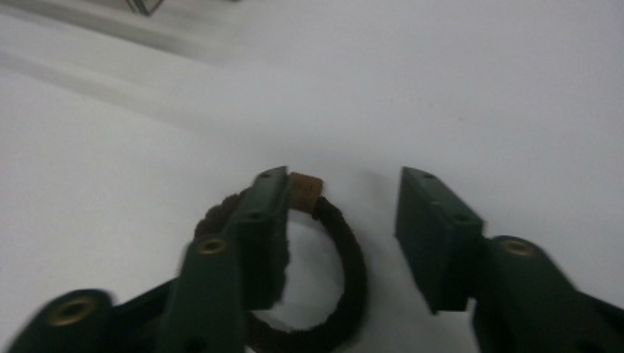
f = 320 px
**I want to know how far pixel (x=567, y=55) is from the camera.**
16.5 centimetres

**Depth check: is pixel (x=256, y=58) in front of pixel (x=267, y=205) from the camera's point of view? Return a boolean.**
False

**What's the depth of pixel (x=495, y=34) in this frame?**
17.3 centimetres

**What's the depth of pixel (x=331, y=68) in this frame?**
16.2 centimetres

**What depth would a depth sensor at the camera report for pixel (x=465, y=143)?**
14.0 centimetres

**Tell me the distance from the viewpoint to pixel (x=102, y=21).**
18.1 centimetres

